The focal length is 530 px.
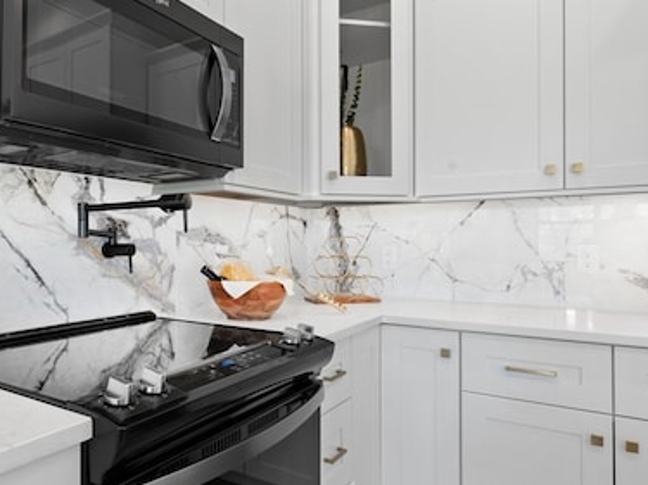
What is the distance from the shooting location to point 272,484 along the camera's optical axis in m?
1.21

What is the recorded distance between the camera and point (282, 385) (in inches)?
50.2

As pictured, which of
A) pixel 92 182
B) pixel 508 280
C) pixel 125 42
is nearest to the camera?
pixel 125 42

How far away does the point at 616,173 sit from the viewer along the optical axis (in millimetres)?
2079

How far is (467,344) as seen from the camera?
196 centimetres

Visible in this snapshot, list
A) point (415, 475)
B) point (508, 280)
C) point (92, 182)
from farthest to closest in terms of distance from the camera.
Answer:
1. point (508, 280)
2. point (415, 475)
3. point (92, 182)

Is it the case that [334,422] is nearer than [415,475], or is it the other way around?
[334,422]

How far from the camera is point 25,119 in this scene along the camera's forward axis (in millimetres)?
917

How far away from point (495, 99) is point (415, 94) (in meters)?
0.32

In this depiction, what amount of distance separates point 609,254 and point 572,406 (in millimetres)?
770

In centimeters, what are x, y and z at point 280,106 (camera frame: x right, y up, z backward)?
(-17, 51, -201)

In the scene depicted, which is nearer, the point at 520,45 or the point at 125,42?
the point at 125,42

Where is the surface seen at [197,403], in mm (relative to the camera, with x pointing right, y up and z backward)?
(-222, -280, -907)

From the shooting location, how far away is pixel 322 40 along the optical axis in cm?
220

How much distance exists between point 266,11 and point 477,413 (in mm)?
1592

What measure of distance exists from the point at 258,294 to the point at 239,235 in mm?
512

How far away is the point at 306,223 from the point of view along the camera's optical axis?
276 centimetres

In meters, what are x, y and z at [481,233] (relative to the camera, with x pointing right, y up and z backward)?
(0.67, 0.04, -2.51)

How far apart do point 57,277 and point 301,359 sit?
2.37 ft

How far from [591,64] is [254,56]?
3.99 ft

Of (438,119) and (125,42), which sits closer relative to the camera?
(125,42)

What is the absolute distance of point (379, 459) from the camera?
2081 millimetres

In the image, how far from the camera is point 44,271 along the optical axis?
1354 mm
